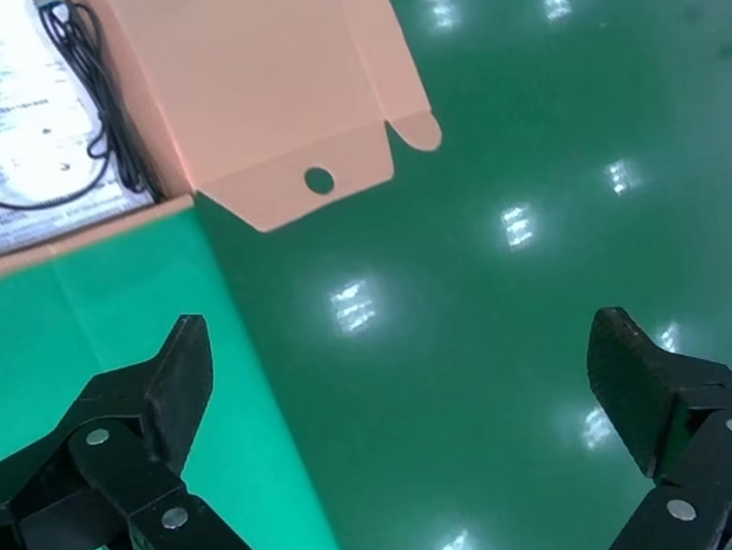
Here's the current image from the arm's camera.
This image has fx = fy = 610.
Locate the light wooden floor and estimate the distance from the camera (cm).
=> no light wooden floor visible
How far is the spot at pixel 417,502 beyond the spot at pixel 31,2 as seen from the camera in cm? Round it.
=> 13
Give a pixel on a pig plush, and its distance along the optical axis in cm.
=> no pig plush visible
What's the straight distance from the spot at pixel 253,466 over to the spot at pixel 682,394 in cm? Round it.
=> 38
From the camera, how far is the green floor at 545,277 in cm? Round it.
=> 69
